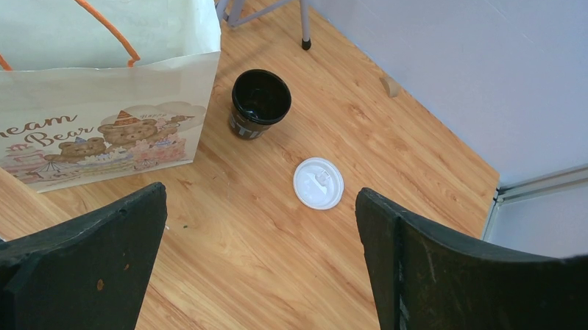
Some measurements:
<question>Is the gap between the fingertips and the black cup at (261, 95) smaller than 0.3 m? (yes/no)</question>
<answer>No</answer>
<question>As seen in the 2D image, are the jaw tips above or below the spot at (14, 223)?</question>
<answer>Above</answer>
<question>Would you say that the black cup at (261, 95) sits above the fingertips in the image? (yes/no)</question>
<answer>Yes</answer>
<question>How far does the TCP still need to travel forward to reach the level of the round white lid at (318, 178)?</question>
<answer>24.0 cm</answer>
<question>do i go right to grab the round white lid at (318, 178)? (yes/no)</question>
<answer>Yes</answer>
